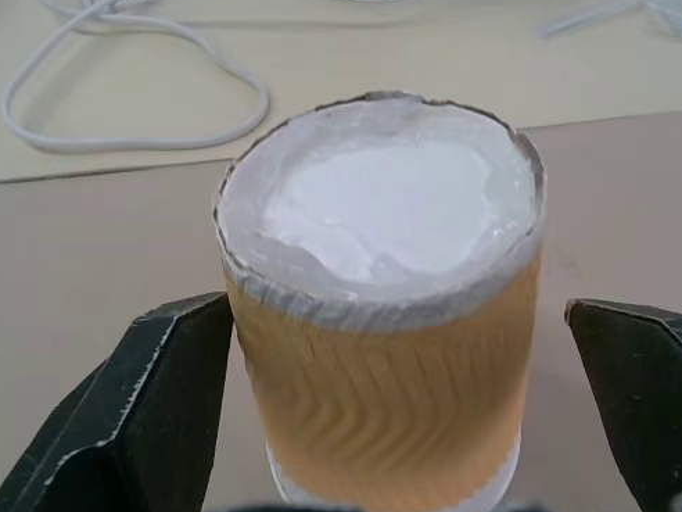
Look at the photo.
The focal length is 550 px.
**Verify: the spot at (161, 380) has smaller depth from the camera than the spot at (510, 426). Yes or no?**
yes

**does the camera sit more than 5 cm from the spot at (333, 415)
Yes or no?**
yes

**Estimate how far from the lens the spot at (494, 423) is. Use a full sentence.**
Measured from the camera, the spot at (494, 423) is 10 cm away.

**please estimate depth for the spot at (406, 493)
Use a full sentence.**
The z-distance from the camera to the spot at (406, 493) is 9 cm.

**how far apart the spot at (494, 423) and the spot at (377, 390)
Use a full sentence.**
Taking depth into account, the spot at (494, 423) and the spot at (377, 390) are 3 cm apart.

